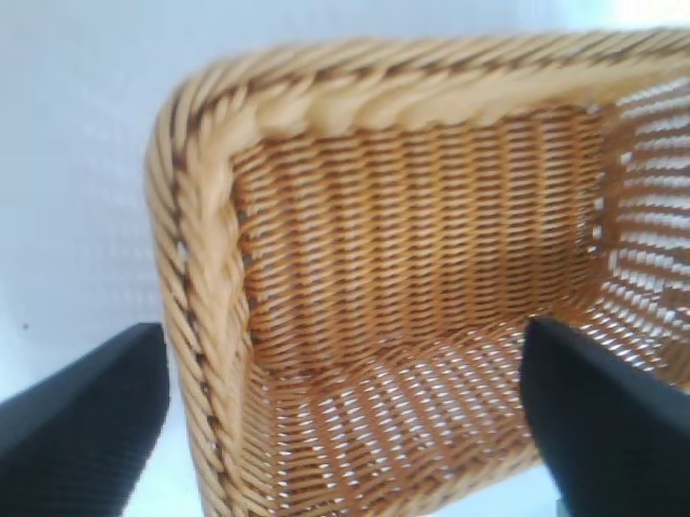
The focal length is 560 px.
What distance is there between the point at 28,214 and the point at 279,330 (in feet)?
0.39

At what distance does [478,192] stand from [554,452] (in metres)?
0.20

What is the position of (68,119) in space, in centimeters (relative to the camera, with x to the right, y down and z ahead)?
(-11.3, -5.0, 22.5)

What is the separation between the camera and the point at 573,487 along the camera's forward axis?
0.10 meters

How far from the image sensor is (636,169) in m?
0.31

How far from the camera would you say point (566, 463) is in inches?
4.14

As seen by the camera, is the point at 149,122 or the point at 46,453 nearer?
the point at 46,453

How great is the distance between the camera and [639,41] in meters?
0.21

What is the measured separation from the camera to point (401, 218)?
277 millimetres

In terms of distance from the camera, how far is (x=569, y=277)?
0.34m

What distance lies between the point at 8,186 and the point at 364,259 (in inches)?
6.11

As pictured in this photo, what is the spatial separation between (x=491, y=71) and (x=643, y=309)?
204 millimetres

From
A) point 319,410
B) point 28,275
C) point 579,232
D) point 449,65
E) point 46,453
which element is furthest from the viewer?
point 579,232

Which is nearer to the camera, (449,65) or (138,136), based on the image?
(449,65)

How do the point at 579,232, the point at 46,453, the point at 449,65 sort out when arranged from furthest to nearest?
the point at 579,232 → the point at 449,65 → the point at 46,453

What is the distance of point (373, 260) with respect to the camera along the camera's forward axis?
27.7 centimetres

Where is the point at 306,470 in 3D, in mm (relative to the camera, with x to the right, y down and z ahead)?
(-20, 99, 246)

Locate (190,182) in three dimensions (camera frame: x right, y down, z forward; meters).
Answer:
(-0.048, -0.018, 0.165)

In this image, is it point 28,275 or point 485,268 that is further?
point 485,268

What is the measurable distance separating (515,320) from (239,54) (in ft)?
0.69

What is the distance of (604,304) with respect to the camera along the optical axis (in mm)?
338

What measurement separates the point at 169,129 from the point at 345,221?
0.393ft

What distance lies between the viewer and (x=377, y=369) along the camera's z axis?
0.29 m
